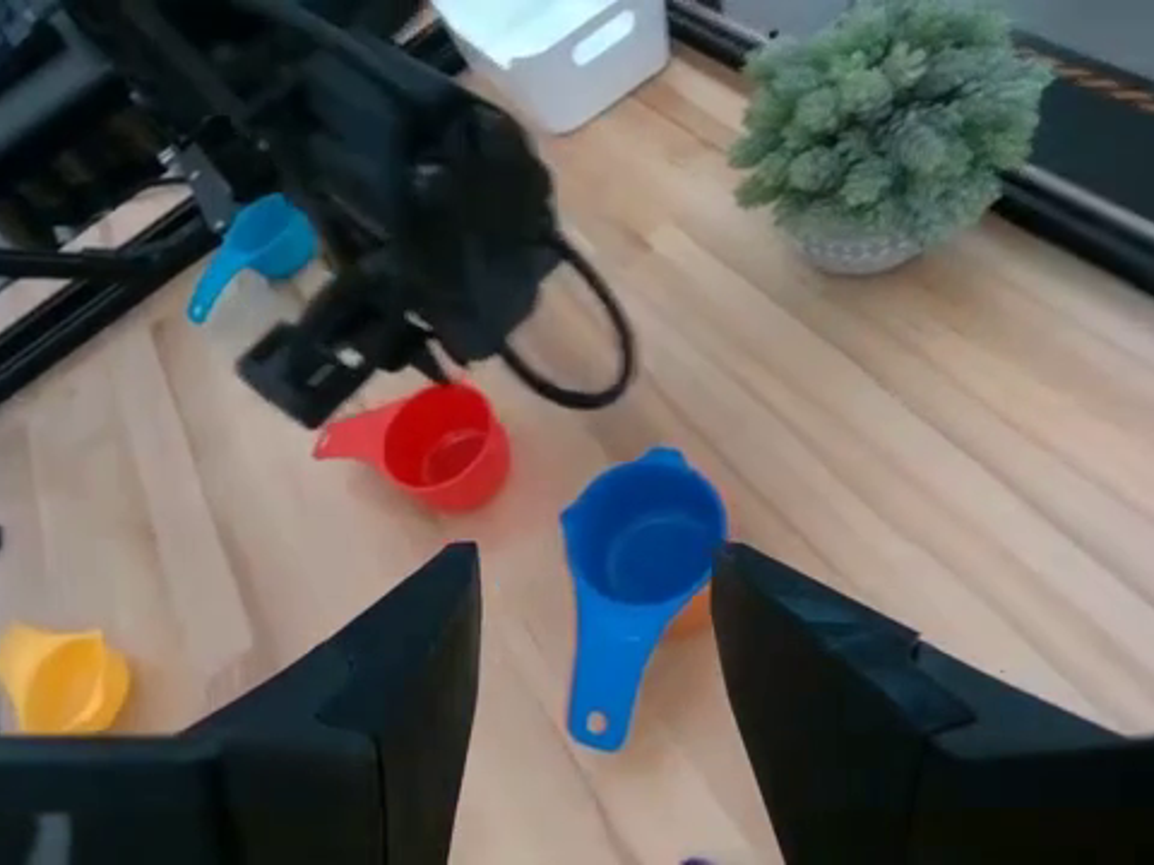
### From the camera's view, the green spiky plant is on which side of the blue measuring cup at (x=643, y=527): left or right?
Right.

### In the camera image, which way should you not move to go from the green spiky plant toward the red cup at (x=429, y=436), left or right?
Right.

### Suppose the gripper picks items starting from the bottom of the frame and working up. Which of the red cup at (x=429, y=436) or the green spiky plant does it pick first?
The red cup.

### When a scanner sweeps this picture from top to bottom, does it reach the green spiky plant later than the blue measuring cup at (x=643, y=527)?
No.

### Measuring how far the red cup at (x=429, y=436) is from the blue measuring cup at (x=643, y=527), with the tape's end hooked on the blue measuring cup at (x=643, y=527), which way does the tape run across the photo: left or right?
Left.

